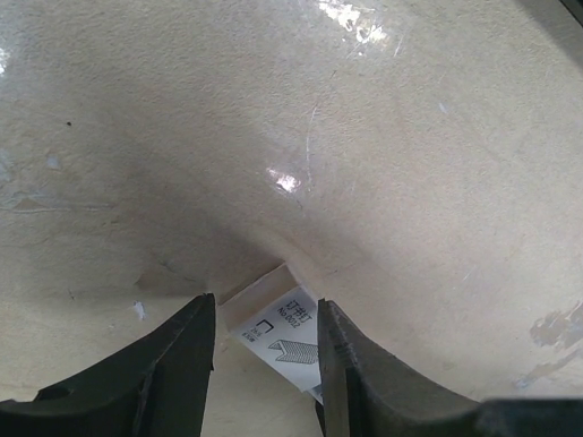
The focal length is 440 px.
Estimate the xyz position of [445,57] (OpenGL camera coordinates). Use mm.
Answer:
(48, 51, -140)

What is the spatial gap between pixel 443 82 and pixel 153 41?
0.090 meters

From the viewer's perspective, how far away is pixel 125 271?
141 mm

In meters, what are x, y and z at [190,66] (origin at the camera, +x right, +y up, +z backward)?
(-0.026, 0.040, -0.116)

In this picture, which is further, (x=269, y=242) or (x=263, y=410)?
(x=263, y=410)

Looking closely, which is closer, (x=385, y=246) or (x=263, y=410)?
(x=385, y=246)

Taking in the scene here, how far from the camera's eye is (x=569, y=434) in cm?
3.1

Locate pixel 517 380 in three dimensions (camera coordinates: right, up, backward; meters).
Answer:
(0.147, -0.106, -0.281)

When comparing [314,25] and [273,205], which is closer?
[314,25]

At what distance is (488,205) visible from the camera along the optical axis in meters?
0.183

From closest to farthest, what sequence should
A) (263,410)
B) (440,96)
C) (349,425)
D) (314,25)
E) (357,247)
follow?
(349,425) → (314,25) → (440,96) → (357,247) → (263,410)

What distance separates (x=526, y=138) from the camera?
0.170 meters

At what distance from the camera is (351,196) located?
156mm

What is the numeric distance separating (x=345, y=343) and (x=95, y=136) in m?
0.083

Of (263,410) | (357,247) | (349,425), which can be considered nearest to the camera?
(349,425)

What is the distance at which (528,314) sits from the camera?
0.240 m

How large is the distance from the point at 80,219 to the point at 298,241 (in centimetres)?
7.1

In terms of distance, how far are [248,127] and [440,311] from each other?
13.7 centimetres

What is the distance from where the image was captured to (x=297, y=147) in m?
0.139

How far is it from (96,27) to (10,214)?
0.056 m

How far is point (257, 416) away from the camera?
206mm

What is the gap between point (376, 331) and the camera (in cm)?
20.2

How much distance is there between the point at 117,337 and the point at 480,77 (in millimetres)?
153
